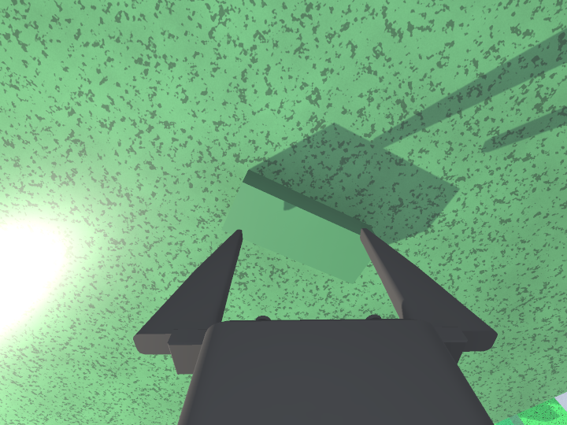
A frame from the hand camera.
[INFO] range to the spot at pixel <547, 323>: 24.3 centimeters
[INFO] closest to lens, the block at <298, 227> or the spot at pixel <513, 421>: the block at <298, 227>
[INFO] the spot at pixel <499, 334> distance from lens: 24.9 centimeters
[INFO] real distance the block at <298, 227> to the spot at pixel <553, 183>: 18.6 centimeters
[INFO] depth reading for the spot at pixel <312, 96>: 16.7 centimeters
